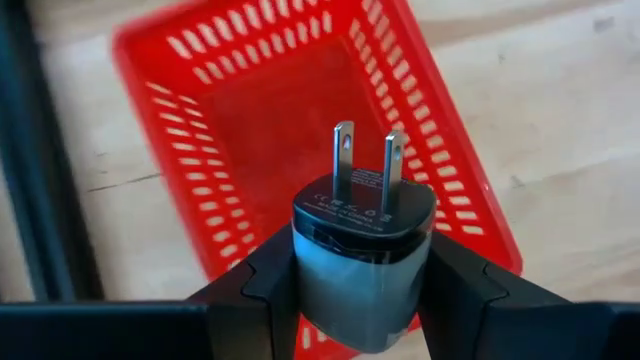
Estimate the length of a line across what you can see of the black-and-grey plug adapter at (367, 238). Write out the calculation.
Real size ≈ 3.2 cm
Edge pixels: (293, 224), (427, 250)
Apparent size = √((427 − 293)² + (250 − 224)²) = 136 px
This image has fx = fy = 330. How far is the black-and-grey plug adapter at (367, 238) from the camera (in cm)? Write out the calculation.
Depth = focal length × real size ÷ apparent size = 330 × 3.2 ÷ 136 = 7.8 cm
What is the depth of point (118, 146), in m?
0.186
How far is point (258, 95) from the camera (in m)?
0.188
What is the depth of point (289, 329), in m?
0.084
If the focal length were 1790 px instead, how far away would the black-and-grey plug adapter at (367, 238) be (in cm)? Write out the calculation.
Depth = focal length × real size ÷ apparent size = 1790 × 3.2 ÷ 136 = 42.1 cm
